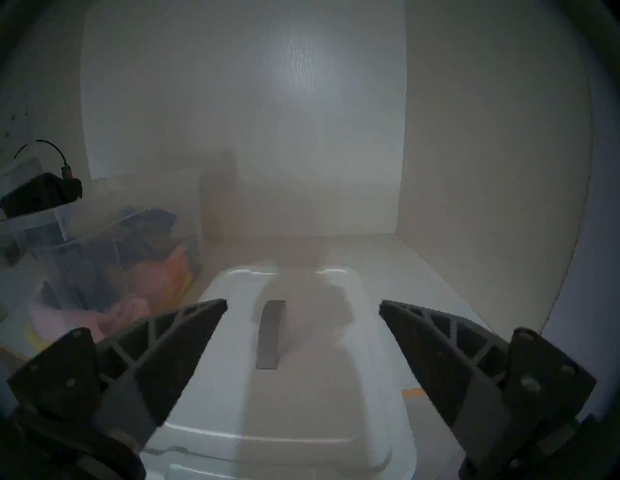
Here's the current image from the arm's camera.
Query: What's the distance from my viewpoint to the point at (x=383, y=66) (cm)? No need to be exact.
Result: roughly 56 cm
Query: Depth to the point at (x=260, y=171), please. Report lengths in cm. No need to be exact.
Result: roughly 66 cm
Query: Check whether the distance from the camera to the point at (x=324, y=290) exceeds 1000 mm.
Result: no
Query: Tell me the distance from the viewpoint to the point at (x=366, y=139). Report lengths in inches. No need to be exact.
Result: roughly 25 in
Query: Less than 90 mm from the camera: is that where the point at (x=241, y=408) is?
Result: no
